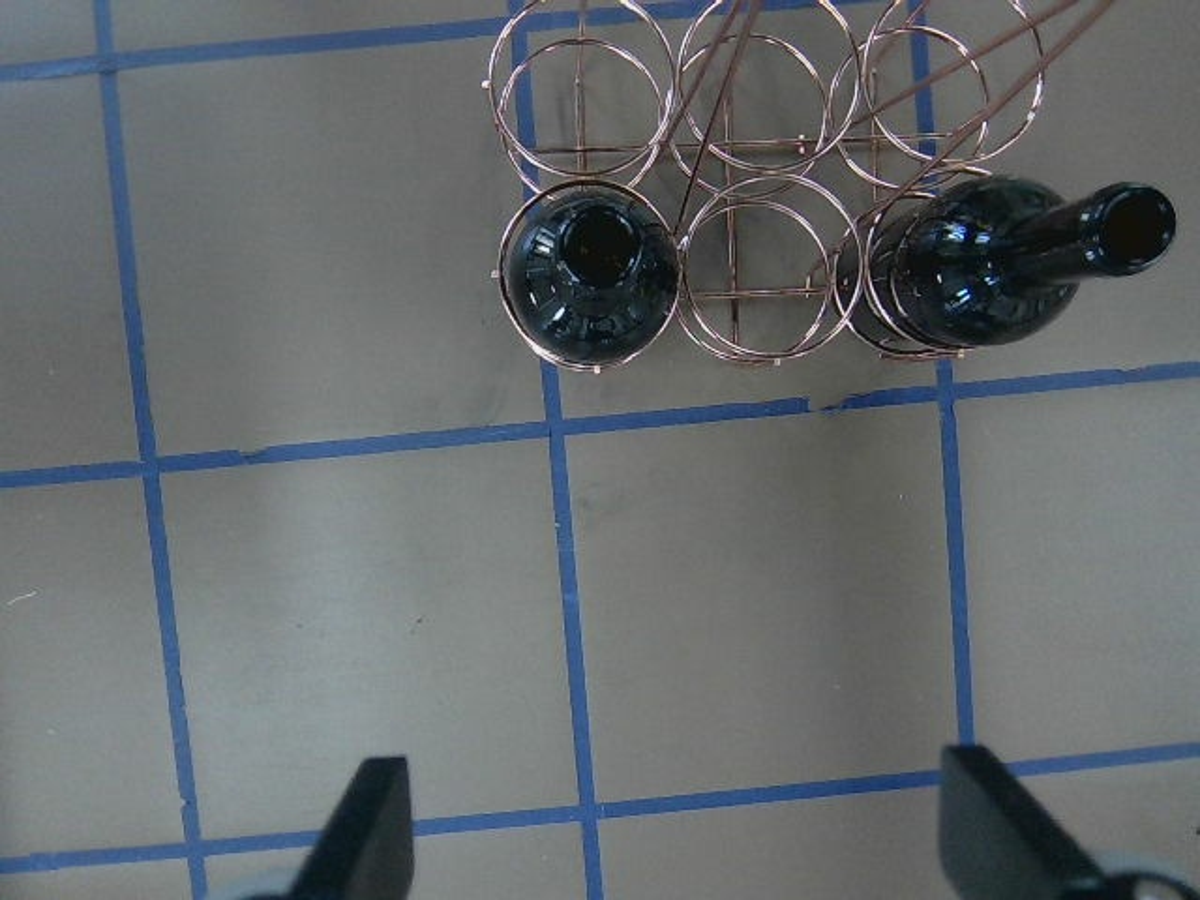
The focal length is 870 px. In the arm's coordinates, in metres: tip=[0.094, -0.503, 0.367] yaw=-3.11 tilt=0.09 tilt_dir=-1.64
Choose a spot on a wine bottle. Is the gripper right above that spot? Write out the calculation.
Wine bottle: pixel (981, 267)
Going straight down, the gripper lands at: (621, 543)
Error right in the picture ≈ 0.142 m
Error up in the picture ≈ 0.129 m
Picture right, in the arm's axes = (cos(yaw), sin(yaw)) = (cos(-3.11), sin(-3.11)) = (-1.000, -0.032)
Picture up, in the arm's axes = (-sin(yaw), cos(yaw)) = (0.032, -1.000)
Move = error right × picture right + error up × picture up = 0.142 × (-1.000, -0.032) + 0.129 × (0.032, -1.000) = (-0.138, -0.134) m
New position = tip + move = (0.094, -0.503) + (-0.138, -0.134) = (-0.044, -0.637) m
Length of the move = √((-0.138)² + (-0.134)²) = 0.192 m
Lined up (within 0.02 m)? 0.192 ≥ 0.02, so no
